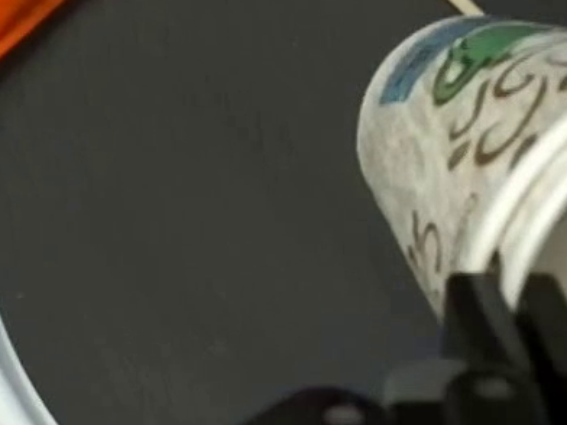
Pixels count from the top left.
(1) In this picture, how far from the camera is the outer cup near (488, 110)?
Solution: 20.6 cm.
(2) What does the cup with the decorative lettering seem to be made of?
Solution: Paper or thin card
(3) Along the optical axis, what's the offset from the spot at pixel (521, 337) to the spot at pixel (213, 220)?
Solution: 23.1 cm.
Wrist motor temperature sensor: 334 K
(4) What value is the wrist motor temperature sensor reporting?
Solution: The wrist motor temperature sensor reads 334 K.
(5) Check if the spot at pixel (31, 311) is closer to camera than the spot at pixel (508, 171).
Solution: Nope.
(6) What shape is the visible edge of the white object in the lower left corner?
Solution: Curved, like an arc
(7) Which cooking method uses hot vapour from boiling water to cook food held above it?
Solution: Steaming
(8) distance from camera to the spot at pixel (366, 74)?
Solution: 36.5 cm.
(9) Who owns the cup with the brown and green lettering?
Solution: The photo can't show who owns the cup.
